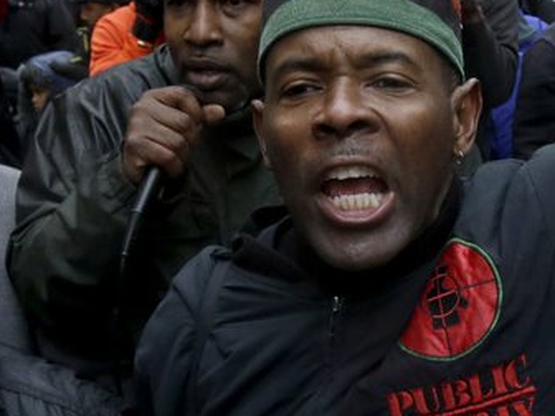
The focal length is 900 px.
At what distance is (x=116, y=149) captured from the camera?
6.95 feet

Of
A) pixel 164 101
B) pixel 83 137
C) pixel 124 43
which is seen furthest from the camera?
pixel 124 43

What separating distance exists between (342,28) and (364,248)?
344 millimetres

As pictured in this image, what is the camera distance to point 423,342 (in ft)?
4.48

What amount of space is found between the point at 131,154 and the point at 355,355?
689mm

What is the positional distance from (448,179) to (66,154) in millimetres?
1055

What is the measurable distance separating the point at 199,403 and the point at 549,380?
1.83 ft

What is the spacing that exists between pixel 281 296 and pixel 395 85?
1.26 feet

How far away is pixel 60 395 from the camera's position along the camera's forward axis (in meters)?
1.63

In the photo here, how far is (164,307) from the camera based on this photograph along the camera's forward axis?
5.16 feet

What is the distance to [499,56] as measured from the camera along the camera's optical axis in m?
2.59

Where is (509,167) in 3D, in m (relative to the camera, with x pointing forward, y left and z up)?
(1.51, -0.39, 0.07)

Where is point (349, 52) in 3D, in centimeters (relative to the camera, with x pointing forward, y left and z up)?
(139, -11, 24)

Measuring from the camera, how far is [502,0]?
13.9ft

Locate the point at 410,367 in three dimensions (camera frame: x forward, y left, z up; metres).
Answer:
(1.35, -0.20, -0.24)

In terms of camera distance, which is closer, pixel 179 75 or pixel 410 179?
pixel 410 179

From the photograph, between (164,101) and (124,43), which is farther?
(124,43)

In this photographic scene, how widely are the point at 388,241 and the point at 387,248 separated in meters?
0.01

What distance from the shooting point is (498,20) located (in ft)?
13.9

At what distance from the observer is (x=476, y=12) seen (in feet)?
8.02

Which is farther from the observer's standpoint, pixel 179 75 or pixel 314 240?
pixel 179 75

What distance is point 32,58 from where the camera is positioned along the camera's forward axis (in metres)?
5.75

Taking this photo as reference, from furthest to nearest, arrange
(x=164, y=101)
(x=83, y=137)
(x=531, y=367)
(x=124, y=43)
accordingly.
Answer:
(x=124, y=43) → (x=83, y=137) → (x=164, y=101) → (x=531, y=367)
